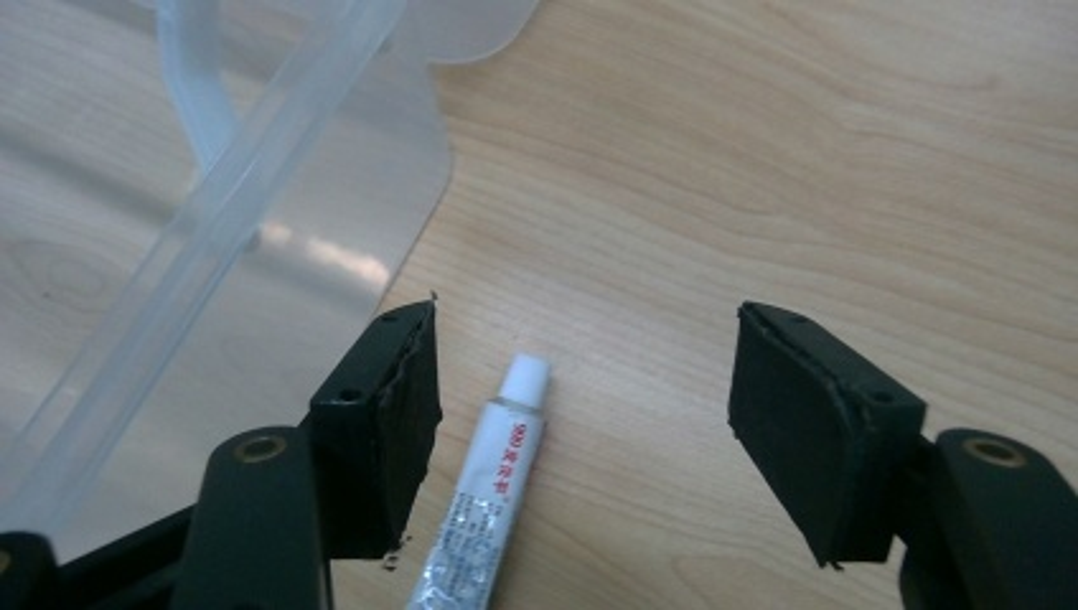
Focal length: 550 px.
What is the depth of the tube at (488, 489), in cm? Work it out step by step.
Real size ≈ 2.0 cm
Opposite edges: (458, 478), (520, 501)
Size in the image = √((520 - 458)² + (501 - 478)²) = 66 px
Depth = focal length · real size / size in the image = 550 · 2.0 / 66 = 16.7 cm
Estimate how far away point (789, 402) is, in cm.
8.4
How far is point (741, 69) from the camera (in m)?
0.233
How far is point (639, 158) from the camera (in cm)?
22.2
